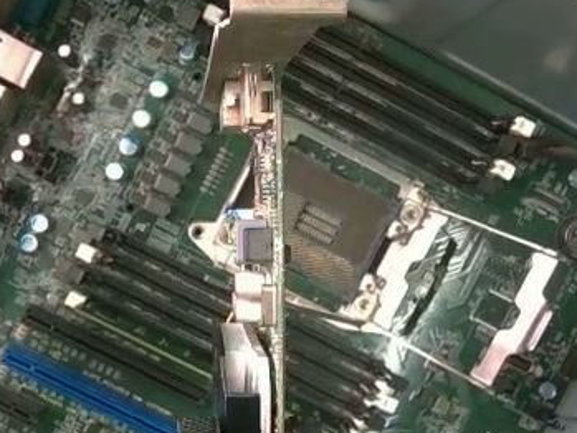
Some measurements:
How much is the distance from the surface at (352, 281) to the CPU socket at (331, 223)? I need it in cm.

Approx. 2.8 centimeters

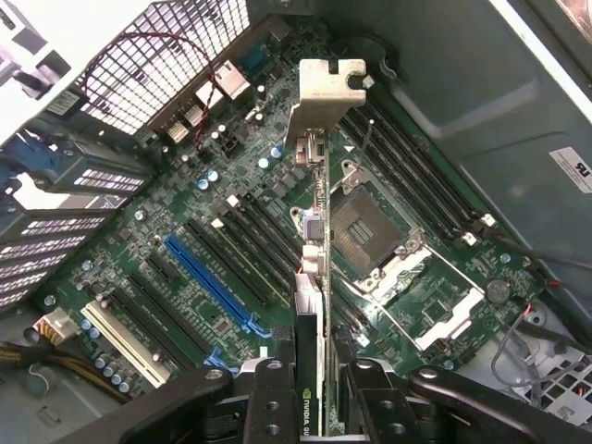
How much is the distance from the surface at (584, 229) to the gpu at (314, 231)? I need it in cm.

Approx. 18.0 centimeters

